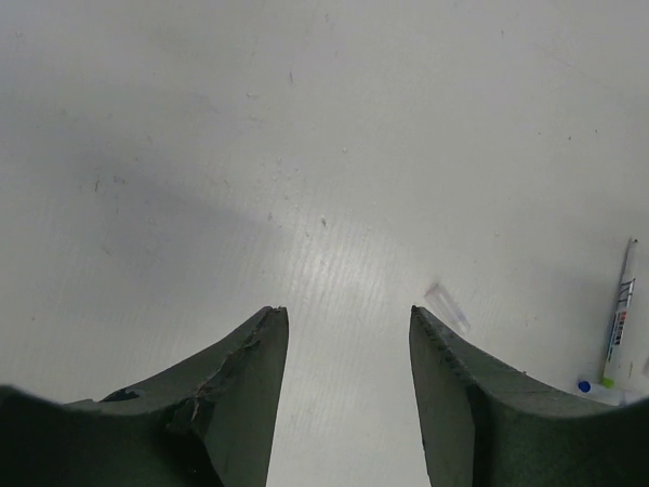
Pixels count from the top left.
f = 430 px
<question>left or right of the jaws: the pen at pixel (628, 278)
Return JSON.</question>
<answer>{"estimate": "right"}</answer>
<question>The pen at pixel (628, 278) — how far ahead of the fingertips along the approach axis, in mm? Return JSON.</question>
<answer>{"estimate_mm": 147}</answer>
